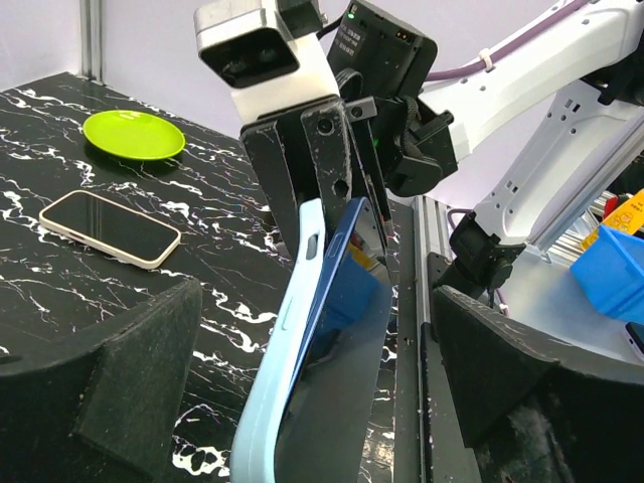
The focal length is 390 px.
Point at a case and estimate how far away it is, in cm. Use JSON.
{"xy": [287, 332], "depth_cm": 12.5}
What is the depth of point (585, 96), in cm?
39.1
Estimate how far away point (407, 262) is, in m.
0.669
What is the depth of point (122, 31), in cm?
75.7
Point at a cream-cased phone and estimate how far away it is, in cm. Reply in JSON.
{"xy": [111, 228], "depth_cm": 48.0}
